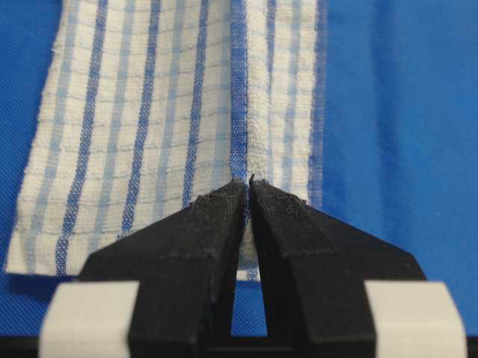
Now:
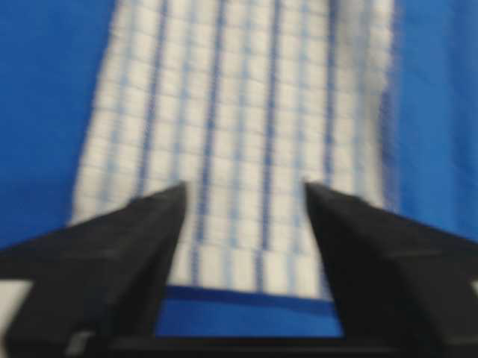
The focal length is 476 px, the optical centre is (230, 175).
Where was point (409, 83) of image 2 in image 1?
[336, 78]
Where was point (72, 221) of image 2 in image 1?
[15, 225]
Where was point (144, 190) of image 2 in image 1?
[82, 190]
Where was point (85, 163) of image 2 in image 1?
[29, 172]
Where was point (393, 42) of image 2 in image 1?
[318, 39]
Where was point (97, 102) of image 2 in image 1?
[40, 115]
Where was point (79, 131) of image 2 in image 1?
[21, 141]
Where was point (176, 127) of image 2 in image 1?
[112, 131]
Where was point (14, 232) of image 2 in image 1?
out of view
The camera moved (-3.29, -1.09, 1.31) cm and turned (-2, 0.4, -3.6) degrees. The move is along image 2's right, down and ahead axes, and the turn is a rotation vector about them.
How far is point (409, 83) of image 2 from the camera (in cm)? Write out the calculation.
Same point in image 1: (336, 78)
Lens distortion: small
Without the rotation = (336, 78) rotated by (2, -0.4, 3.6) degrees = (340, 68)
Parallax in x = 340 − 409 = -69 px
Pixels from centre = 340 − 230 = 110 px
Depth = (focal length × move right − pixels from centre × move ahead) ÷ parallax = (476 × (-3.29) − 110 × 1.31) ÷ (-69) = (-1566.04 − 144.1) ÷ (-69) = -1710.14 ÷ (-69) = 24.8 cm
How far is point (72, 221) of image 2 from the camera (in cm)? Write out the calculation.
Same point in image 1: (15, 225)
Lens distortion: small
Without the rotation = (15, 225) rotated by (2, -0.4, 3.6) degrees = (9, 195)
Parallax in x = 9 − 72 = -63 px
Pixels from centre = 9 − 230 = -221 px
Depth = (focal length × move right − pixels from centre × move ahead) ÷ parallax = (476 × (-3.29) − (-221) × 1.31) ÷ (-63) = (-1566.04 − (-289.51)) ÷ (-63) = -1276.53 ÷ (-63) = 20.3 cm
